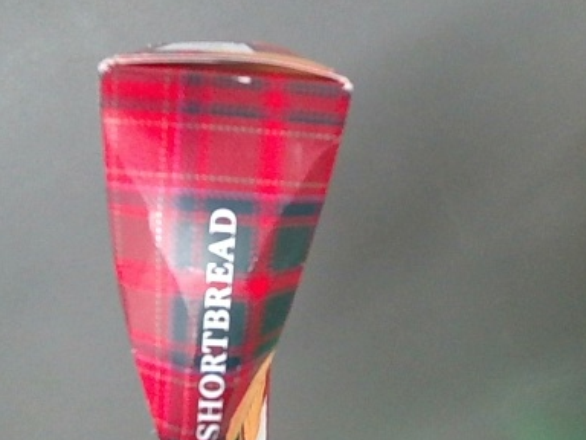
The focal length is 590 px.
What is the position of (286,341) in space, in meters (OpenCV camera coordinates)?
(-0.008, 0.126, 0.612)

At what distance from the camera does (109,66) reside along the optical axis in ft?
0.321

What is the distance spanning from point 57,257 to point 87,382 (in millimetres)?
140

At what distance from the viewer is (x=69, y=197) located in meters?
0.534

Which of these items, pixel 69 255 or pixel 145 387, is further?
pixel 69 255

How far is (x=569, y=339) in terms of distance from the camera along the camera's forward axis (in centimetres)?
66.4

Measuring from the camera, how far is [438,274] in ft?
2.021

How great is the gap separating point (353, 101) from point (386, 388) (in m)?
0.312

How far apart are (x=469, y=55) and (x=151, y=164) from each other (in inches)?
20.19

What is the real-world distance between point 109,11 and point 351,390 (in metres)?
0.447

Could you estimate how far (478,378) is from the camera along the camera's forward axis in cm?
66.2

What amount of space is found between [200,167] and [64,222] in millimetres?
489

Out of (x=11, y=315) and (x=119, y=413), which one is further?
(x=119, y=413)

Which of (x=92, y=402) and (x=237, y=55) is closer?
(x=237, y=55)

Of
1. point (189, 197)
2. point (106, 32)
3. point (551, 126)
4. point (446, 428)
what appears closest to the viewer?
point (189, 197)

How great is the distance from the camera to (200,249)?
0.315 feet

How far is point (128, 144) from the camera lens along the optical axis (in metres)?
0.095

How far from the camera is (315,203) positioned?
10.1 cm

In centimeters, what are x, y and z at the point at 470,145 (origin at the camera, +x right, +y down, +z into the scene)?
(16.8, -7.0, 58.0)

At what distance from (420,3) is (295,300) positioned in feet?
0.978

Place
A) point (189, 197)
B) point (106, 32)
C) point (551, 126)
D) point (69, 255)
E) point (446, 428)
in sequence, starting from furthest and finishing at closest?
point (446, 428) > point (551, 126) > point (69, 255) > point (106, 32) > point (189, 197)

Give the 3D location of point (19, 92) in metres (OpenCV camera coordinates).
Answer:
(-0.238, -0.111, 0.501)

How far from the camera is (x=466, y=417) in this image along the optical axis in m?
0.676
